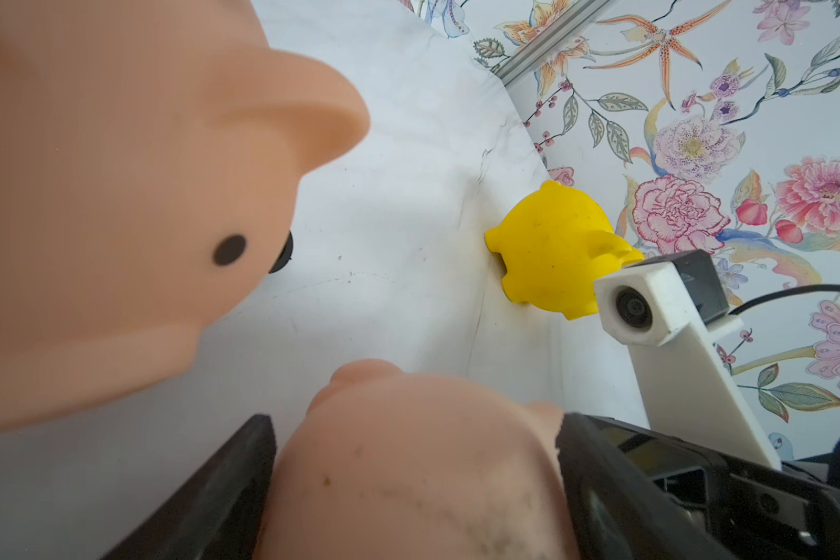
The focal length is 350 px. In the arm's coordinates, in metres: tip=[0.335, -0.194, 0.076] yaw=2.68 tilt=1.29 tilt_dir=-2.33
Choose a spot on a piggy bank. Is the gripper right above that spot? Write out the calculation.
Piggy bank: at (123, 134)
Going straight down, the gripper lands at: (284, 470)
Gap right in the image ~ -0.084 m
Gap up in the image ~ 0.022 m
Image right, in the arm's axes = (cos(yaw), sin(yaw)) = (cos(2.68), sin(2.68)) = (-0.895, 0.445)
Image up, in the arm's axes = (-sin(yaw), cos(yaw)) = (-0.445, -0.895)
Move = gap right * image right + gap up * image up = -0.084 * (-0.895, 0.445) + 0.022 * (-0.445, -0.895) = (0.065, -0.057) m
Goal = tip + move = (0.335, -0.194) + (0.065, -0.057) = (0.400, -0.251) m
Length of the move = sqrt(0.065**2 + (-0.057)**2) = 0.086 m
Lined up (within 0.02 m)? 0.086 >= 0.02, so no
